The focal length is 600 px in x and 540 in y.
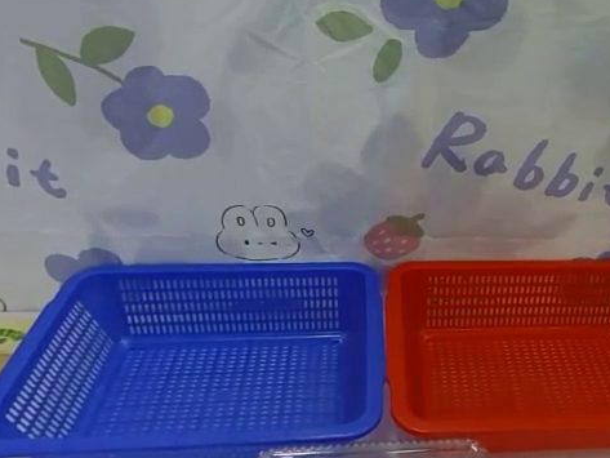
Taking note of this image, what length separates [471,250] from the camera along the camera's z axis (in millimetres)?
707

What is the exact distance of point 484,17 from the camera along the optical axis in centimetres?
53.3

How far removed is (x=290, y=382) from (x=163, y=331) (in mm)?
183

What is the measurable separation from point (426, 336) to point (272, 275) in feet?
0.684

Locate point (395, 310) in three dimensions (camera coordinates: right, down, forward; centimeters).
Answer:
(9.9, 10.0, 65.6)

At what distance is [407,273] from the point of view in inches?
27.73

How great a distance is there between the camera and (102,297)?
0.756 metres

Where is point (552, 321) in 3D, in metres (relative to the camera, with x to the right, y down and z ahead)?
(0.318, 0.134, 0.728)

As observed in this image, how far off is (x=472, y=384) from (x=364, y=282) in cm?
18.8

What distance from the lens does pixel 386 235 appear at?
700 millimetres

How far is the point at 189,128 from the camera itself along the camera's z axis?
64.9 centimetres

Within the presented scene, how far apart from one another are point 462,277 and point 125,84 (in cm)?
43.1

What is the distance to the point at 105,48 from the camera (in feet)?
2.008

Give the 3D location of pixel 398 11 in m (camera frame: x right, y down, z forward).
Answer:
(0.085, -0.220, 0.542)

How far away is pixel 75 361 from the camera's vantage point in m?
0.705

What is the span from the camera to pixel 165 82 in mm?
619
